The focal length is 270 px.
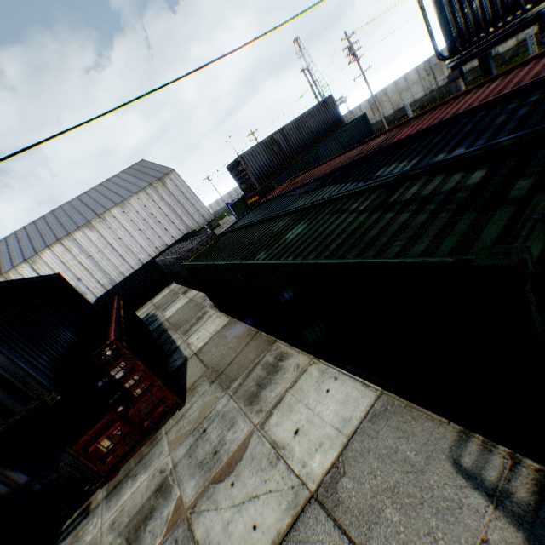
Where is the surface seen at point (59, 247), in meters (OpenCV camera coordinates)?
(-28.16, -3.32, 35.97)

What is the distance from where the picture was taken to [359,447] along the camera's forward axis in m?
4.53

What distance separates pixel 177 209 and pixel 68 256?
1571cm

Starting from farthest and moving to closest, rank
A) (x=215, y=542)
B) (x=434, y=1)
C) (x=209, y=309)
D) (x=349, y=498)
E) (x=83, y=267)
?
(x=83, y=267), (x=209, y=309), (x=434, y=1), (x=215, y=542), (x=349, y=498)

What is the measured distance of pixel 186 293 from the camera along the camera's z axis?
21.1 m

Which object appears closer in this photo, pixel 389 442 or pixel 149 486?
pixel 389 442

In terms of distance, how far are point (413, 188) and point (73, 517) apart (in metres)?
11.3

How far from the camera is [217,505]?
203 inches

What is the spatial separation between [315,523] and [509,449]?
285cm

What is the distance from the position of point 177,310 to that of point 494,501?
17688 mm

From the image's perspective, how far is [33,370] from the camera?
5.68 m

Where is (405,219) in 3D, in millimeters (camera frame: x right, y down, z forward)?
(1780, -711, 3641)

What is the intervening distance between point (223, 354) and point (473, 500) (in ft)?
25.3

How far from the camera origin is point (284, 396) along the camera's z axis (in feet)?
21.1

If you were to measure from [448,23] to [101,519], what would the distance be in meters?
16.7

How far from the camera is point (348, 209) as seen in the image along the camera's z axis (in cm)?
532

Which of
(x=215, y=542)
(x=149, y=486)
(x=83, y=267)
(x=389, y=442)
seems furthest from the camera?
(x=83, y=267)

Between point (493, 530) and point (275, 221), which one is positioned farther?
point (275, 221)

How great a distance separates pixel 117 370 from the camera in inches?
302

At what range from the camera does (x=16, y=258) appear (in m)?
35.6

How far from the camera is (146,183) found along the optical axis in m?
41.8

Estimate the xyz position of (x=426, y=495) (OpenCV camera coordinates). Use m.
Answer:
(2.01, 2.92, 3.57)

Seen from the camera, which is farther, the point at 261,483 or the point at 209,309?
the point at 209,309
